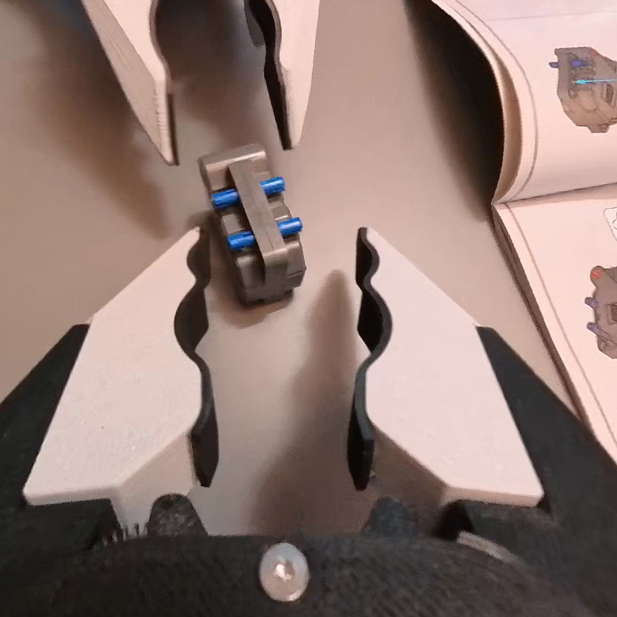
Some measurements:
A string stretched from point [410, 73] to point [291, 504] would measure 0.20 meters.
From the camera's viewpoint, the farther of point [531, 212] and point [291, 504] is point [531, 212].
Of point [213, 14] and point [449, 465], the one nearer the lens is point [449, 465].
